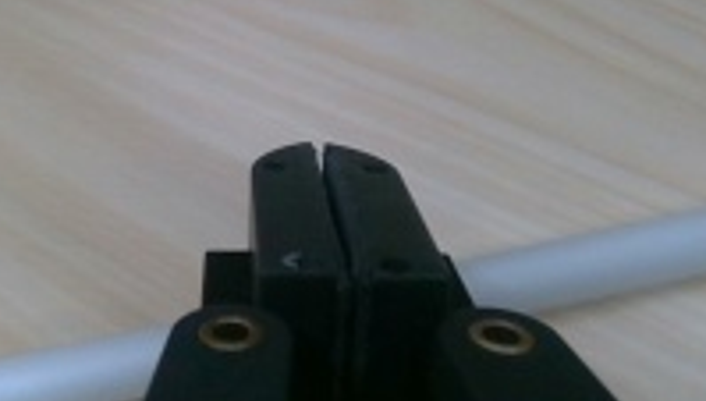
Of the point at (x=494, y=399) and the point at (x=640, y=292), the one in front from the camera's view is the point at (x=494, y=399).
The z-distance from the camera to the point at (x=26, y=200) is 149 millimeters.
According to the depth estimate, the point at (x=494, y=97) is 167 millimeters from the camera.
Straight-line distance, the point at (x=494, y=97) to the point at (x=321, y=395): 103 millimeters.
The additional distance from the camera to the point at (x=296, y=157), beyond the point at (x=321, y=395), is 23 millimeters.
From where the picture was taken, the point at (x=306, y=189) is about 92 millimeters away.
